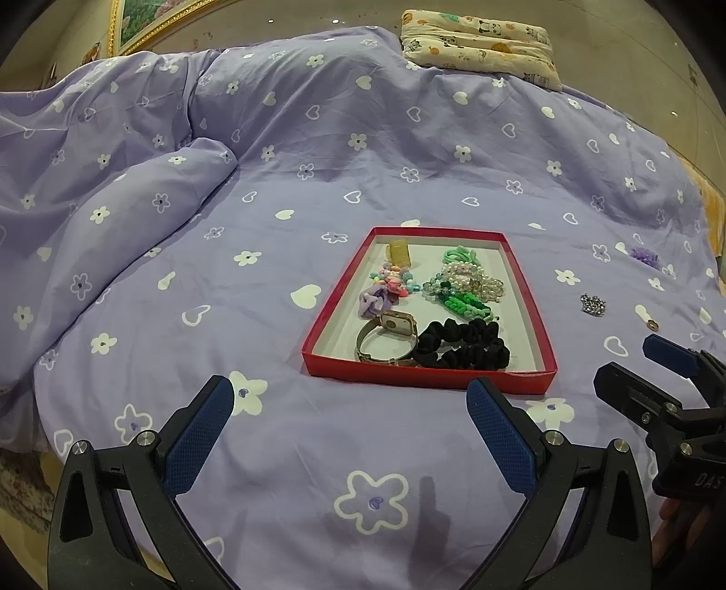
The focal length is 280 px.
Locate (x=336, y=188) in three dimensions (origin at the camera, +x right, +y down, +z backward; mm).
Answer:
(-30, -237, -571)

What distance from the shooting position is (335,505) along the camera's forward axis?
131mm

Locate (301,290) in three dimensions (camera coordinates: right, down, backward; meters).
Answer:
(-0.059, -0.010, -0.338)

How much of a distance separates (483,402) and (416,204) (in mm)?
487

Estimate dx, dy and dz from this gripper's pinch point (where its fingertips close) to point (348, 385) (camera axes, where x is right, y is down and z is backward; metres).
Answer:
(-0.001, 0.035, -0.087)

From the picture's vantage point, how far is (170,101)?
0.56m

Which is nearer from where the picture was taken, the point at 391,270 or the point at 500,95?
the point at 391,270

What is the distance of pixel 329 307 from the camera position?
28.7cm

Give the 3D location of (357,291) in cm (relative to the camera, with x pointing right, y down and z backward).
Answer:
(0.8, -0.9, -34.1)

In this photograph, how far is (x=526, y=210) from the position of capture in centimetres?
47.5

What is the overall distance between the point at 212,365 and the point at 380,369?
159 mm

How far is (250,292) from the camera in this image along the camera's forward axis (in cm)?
34.2

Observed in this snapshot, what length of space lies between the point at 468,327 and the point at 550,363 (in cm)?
8.4

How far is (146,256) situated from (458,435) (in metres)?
0.57

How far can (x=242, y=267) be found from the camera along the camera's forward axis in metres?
0.39

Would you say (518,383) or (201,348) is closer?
(518,383)

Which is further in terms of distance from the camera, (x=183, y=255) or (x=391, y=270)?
(x=183, y=255)

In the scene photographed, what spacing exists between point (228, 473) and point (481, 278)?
318mm

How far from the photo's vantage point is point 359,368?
8.44 inches

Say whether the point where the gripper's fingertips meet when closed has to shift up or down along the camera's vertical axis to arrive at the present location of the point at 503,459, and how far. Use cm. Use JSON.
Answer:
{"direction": "down", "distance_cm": 1.9}

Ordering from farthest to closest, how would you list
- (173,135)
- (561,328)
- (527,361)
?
1. (173,135)
2. (561,328)
3. (527,361)

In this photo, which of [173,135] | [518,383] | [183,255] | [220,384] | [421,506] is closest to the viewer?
[220,384]

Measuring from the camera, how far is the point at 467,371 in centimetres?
18.7

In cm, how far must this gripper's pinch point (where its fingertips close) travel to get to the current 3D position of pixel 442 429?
8.9

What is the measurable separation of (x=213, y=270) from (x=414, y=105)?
0.54m

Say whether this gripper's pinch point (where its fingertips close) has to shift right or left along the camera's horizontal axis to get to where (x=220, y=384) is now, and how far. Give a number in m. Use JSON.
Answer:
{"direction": "left", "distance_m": 0.049}

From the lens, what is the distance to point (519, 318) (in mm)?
263
